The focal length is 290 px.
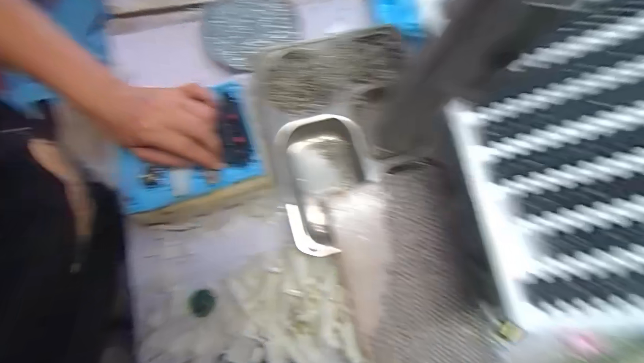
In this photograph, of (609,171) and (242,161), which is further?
(242,161)

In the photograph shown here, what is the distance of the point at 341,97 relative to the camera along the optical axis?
1.260 feet

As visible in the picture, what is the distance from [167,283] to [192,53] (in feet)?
1.200

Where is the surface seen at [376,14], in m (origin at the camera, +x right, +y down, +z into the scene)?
(0.086, -0.263, 0.452)

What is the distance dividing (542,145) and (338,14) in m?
0.364

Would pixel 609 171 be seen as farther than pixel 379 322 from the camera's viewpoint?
No

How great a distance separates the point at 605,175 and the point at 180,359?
463 mm

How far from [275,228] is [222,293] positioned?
0.100 metres

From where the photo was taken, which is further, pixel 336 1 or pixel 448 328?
pixel 336 1

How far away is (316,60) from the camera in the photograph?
1.257 feet

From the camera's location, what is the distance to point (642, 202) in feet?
0.664

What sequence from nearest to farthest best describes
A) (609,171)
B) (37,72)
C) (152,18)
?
(609,171)
(37,72)
(152,18)

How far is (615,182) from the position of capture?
21.0 centimetres

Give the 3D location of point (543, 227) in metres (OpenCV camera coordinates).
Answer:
(0.175, 0.037, 0.227)

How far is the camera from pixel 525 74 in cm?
24.2

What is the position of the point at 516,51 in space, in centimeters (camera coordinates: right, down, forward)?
(6.1, -4.1, 9.0)

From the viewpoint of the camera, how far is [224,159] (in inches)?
13.71

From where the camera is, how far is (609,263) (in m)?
0.207

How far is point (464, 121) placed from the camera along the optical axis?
0.256 meters

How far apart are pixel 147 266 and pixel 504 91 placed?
1.432 feet

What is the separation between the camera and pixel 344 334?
334mm

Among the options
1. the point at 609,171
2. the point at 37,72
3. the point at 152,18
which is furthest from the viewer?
the point at 152,18

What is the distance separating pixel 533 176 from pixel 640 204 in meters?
0.065
